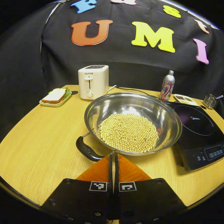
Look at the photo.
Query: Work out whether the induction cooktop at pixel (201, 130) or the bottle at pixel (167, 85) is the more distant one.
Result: The bottle sits farther back.
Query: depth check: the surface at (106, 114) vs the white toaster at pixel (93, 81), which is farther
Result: My answer is the white toaster at pixel (93, 81).
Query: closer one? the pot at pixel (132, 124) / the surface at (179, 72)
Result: The pot at pixel (132, 124) is in front.
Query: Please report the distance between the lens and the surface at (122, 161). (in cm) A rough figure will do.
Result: About 12 centimetres from the camera.
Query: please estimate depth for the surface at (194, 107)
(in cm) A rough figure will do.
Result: It's roughly 36 centimetres from the lens.
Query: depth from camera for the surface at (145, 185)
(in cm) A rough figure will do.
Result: Maybe 6 centimetres.
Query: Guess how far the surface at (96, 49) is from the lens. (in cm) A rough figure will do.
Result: Depth: 57 centimetres.
